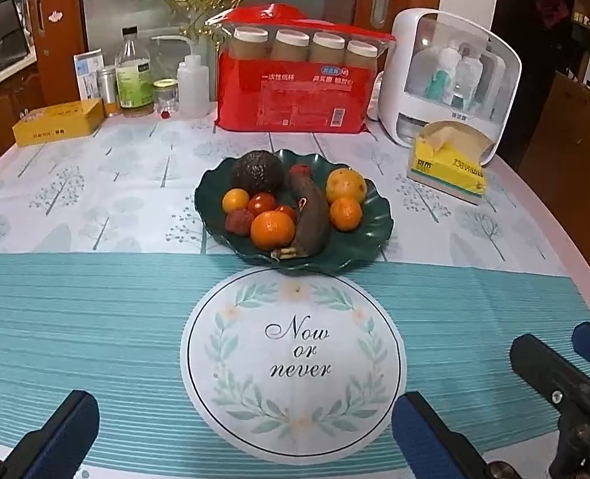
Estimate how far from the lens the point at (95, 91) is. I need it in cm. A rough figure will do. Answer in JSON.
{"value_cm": 62}

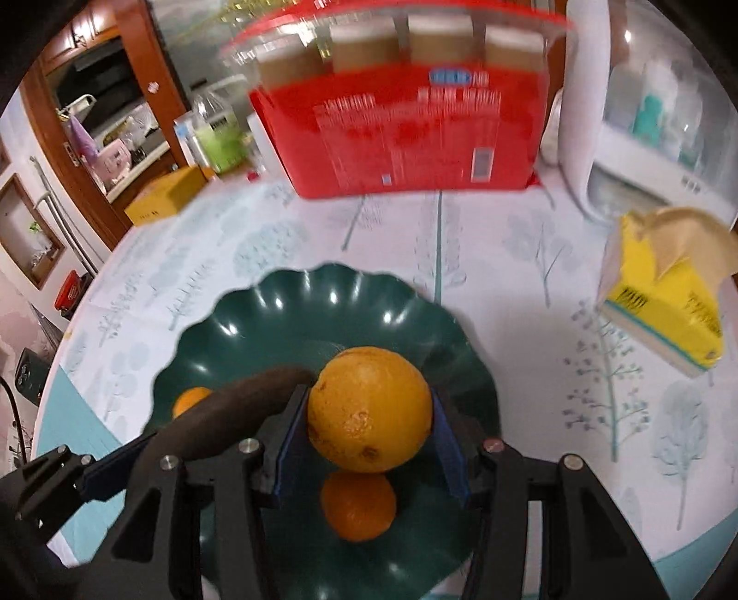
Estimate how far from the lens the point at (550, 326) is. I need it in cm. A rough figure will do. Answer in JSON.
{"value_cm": 17}

